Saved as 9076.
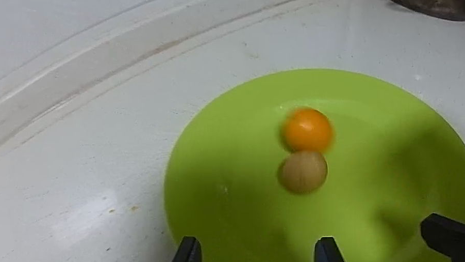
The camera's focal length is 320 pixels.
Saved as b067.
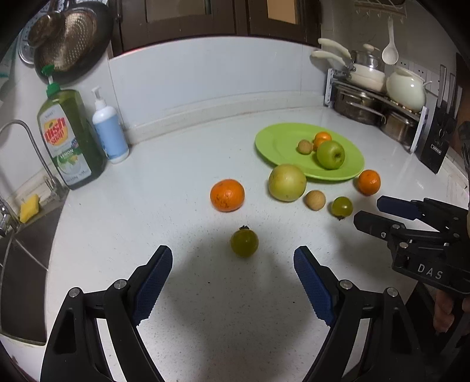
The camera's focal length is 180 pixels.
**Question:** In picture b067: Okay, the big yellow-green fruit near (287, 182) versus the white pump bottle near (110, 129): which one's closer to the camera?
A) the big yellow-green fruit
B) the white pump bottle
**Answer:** A

